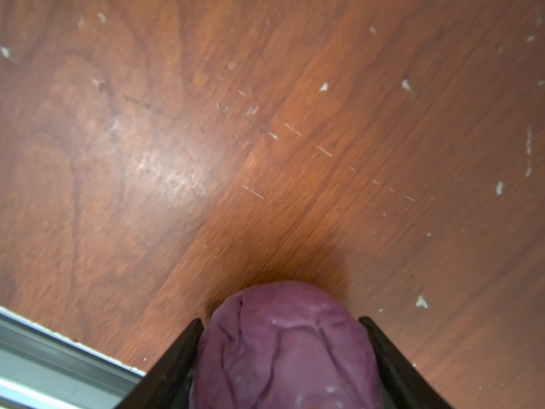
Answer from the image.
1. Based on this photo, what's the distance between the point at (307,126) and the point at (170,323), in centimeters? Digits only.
9.7
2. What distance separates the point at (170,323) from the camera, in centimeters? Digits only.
10.4
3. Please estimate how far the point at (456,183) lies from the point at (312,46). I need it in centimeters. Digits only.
7.4
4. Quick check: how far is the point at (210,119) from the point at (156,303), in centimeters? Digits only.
7.5
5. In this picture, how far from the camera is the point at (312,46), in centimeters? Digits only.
7.2
